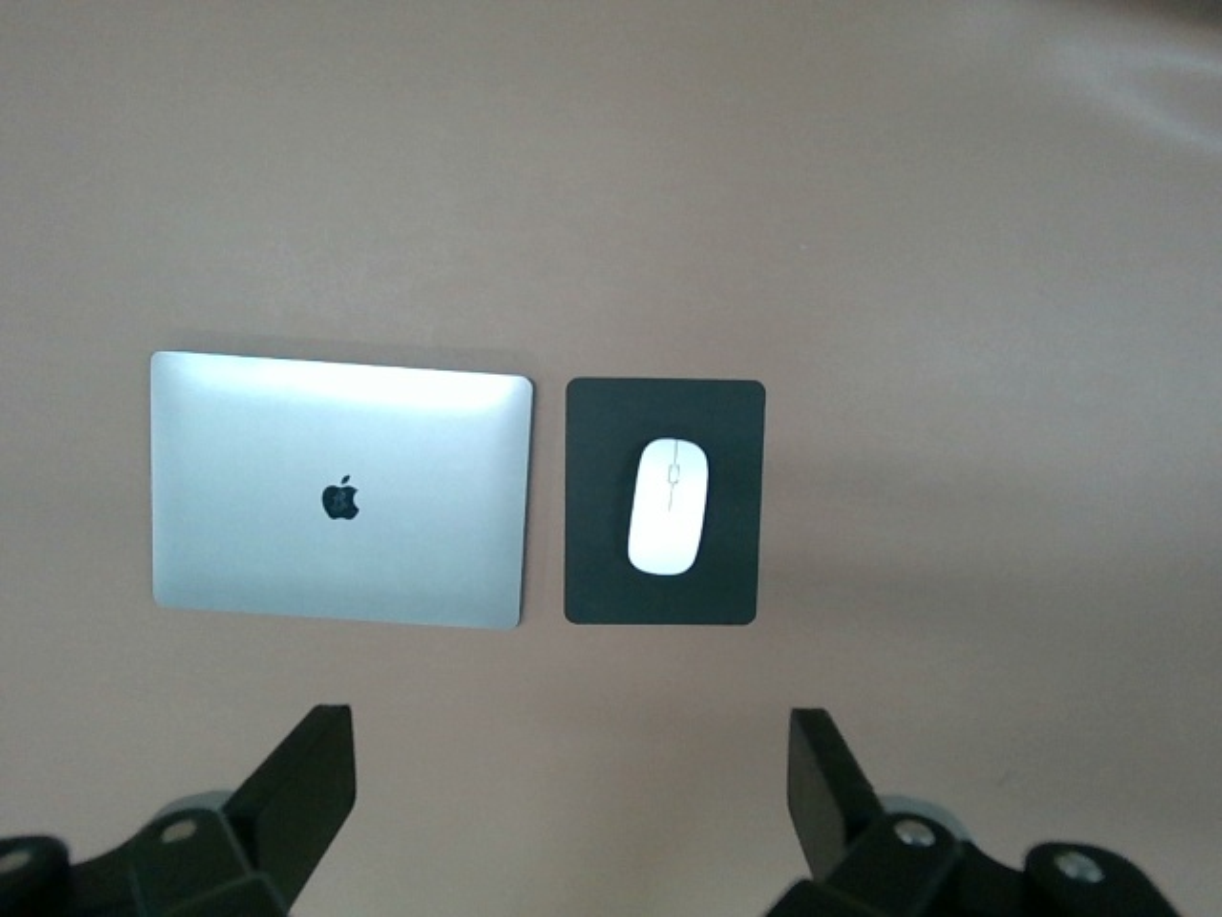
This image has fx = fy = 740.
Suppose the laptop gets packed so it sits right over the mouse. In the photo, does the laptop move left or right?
right

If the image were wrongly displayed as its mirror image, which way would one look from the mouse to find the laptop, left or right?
right

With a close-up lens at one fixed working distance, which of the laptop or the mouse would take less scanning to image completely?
the mouse

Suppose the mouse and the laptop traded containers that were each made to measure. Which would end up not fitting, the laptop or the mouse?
the laptop

